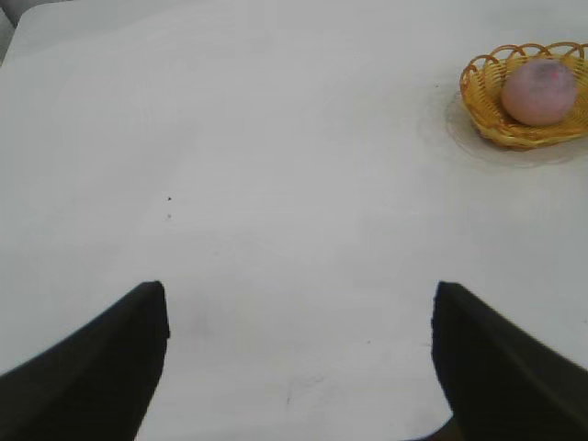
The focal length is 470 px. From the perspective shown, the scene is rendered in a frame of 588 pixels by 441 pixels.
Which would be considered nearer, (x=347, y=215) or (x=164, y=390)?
(x=164, y=390)

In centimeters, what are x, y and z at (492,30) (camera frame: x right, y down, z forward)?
(22.7, -20.9, 56.3)

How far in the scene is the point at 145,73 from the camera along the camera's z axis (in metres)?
0.53

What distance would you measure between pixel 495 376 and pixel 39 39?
63.5 centimetres

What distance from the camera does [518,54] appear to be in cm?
52.3

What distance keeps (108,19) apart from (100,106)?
15.7 centimetres

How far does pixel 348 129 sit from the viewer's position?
474mm

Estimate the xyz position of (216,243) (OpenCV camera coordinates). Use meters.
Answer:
(-0.070, 0.029, 0.399)

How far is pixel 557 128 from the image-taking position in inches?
17.69

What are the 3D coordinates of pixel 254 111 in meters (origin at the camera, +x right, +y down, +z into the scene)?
(-0.047, -0.100, 0.491)

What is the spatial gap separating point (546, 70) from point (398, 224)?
0.645 ft

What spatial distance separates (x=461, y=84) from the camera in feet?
1.48

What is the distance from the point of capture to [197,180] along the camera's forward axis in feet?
1.44

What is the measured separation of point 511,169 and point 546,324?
0.493ft

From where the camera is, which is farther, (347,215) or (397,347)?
(347,215)

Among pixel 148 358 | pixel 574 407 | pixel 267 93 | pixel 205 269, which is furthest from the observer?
pixel 267 93

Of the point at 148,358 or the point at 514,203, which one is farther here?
the point at 514,203

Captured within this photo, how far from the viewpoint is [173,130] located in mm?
476

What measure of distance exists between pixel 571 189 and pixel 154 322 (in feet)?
1.37

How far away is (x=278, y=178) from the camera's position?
0.44 m

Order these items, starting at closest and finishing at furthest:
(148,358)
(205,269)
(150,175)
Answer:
(148,358), (205,269), (150,175)

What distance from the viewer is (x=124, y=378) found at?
3.85 inches

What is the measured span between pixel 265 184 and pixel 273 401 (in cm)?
18.9
